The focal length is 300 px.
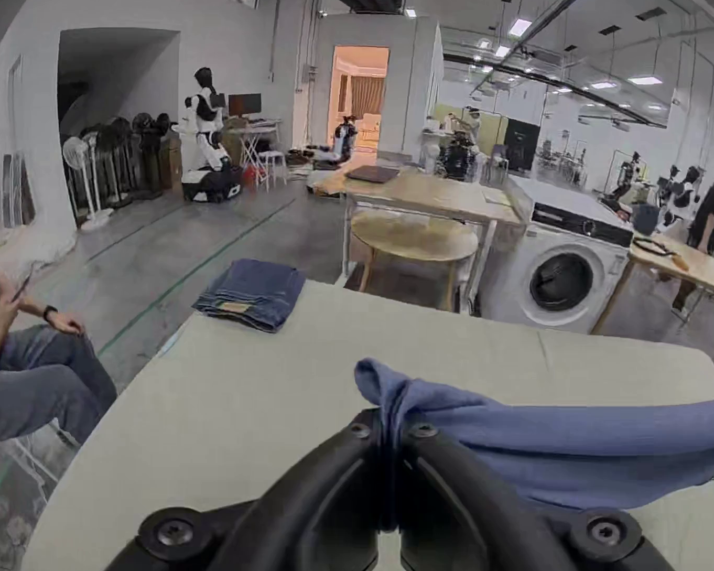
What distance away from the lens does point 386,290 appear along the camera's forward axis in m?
1.927

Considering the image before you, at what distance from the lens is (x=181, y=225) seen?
105.20 inches

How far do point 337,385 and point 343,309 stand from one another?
26.9 cm

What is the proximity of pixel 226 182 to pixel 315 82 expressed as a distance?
12.364 ft

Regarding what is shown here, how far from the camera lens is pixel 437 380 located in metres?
0.665

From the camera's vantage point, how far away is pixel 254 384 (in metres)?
0.606

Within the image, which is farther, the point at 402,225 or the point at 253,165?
the point at 253,165

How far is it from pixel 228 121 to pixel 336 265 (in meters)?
3.718

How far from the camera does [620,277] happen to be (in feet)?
3.933

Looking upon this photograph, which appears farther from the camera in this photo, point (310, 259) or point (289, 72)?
point (289, 72)

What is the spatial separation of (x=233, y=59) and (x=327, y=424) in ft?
18.893

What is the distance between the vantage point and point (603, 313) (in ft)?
4.360

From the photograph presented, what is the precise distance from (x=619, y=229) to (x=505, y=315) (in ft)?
2.443

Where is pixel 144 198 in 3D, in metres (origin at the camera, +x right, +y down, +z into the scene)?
(-2.955, -1.164, 3.373)

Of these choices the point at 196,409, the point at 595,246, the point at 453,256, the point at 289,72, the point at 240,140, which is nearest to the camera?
the point at 196,409

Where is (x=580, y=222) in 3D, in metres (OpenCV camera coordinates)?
(0.990, -0.281, 1.065)

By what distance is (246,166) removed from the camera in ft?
13.056

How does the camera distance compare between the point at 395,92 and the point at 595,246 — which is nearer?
the point at 595,246

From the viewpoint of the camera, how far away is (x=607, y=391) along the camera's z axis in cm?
60.2

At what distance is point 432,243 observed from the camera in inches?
63.61

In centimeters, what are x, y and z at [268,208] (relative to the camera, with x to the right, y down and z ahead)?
(-97.3, -82.7, 311.5)

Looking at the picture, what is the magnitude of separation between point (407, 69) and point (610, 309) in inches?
221.88

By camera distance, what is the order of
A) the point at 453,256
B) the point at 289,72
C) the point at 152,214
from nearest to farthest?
the point at 453,256 < the point at 152,214 < the point at 289,72
